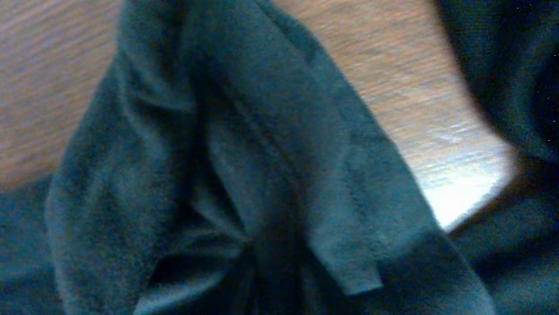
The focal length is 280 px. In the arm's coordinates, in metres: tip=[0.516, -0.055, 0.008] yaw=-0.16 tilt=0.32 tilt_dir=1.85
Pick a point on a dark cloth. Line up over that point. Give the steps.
Dark cloth: at (236, 205)
Spot straight below the gripper: (277, 259)
Offset right in the picture: about -0.015 m
Offset up in the picture: about 0.017 m
Picture right, in the arm's axes = (cos(yaw), sin(yaw)) = (cos(-0.16), sin(-0.16)) = (0.987, -0.159)
Picture up, in the arm's axes = (-sin(yaw), cos(yaw)) = (0.159, 0.987)
Move = offset right * picture right + offset up * picture up = -0.015 * (0.987, -0.159) + 0.017 * (0.159, 0.987) = (-0.012, 0.019) m
New position = tip + move = (0.516, -0.055) + (-0.012, 0.019) = (0.504, -0.036) m
Length of the move = sqrt((-0.012)^2 + 0.019^2) = 0.022 m
Lined up to begin with (within 0.02 m)? 0.022 >= 0.02, so no
